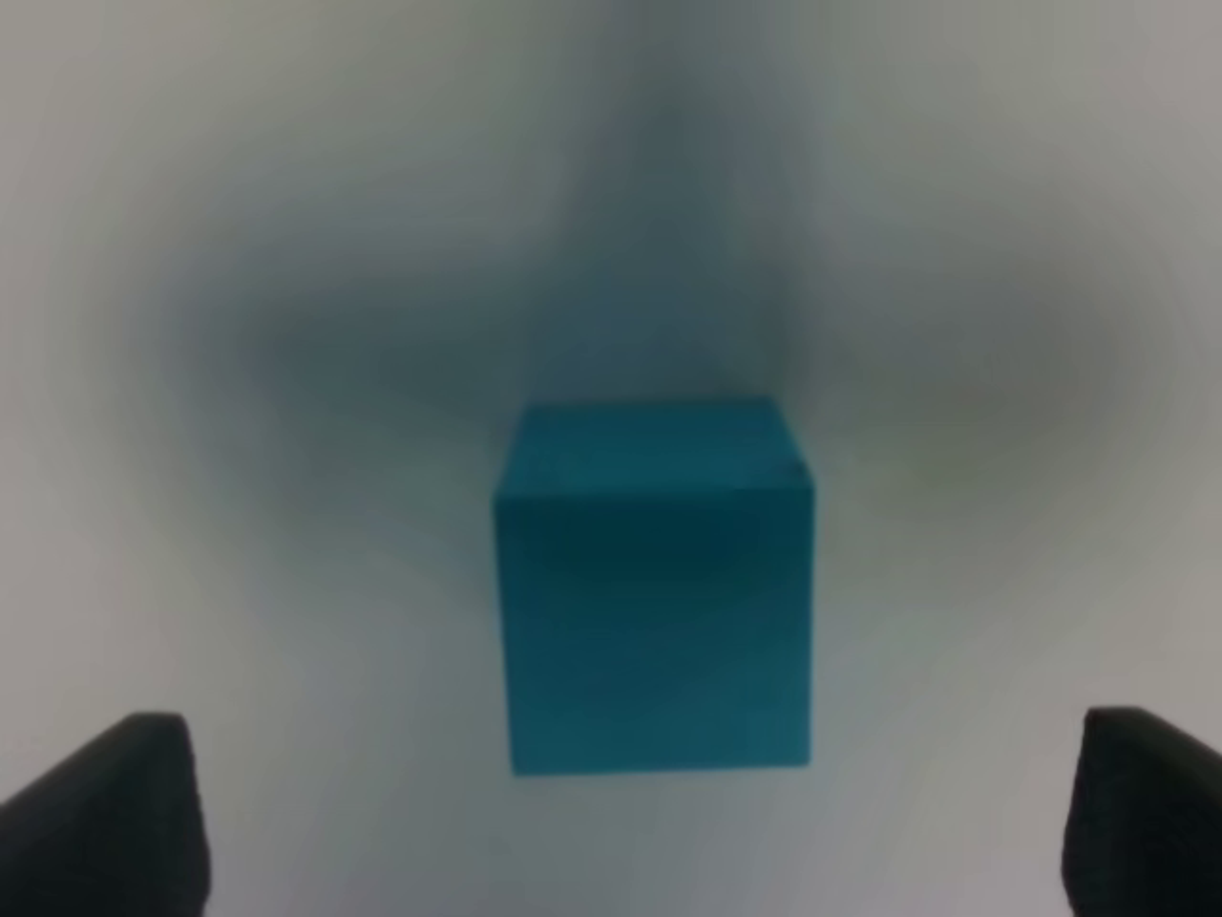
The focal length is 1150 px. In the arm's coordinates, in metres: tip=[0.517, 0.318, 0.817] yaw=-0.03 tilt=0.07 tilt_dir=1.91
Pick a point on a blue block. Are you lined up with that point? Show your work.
Blue block: at (655, 524)
Spot straight below the gripper: (651, 627)
Offset right in the picture ≈ 0.001 m
Offset up in the picture ≈ 0.014 m
Picture right, in the arm's axes = (cos(yaw), sin(yaw)) = (cos(-0.03), sin(-0.03)) = (1.000, -0.030)
Picture up, in the arm's axes = (-sin(yaw), cos(yaw)) = (0.030, 1.000)
Move = offset right · picture right + offset up · picture up = 0.001 · (1.000, -0.030) + 0.014 · (0.030, 1.000) = (0.001, 0.014) m
Goal = tip + move = (0.517, 0.318) + (0.001, 0.014) = (0.518, 0.332) m
Distance to move = √(0.001² + 0.014²) = 0.014 m
Lined up (within 0.02 m)? 0.014 < 0.02, so yes
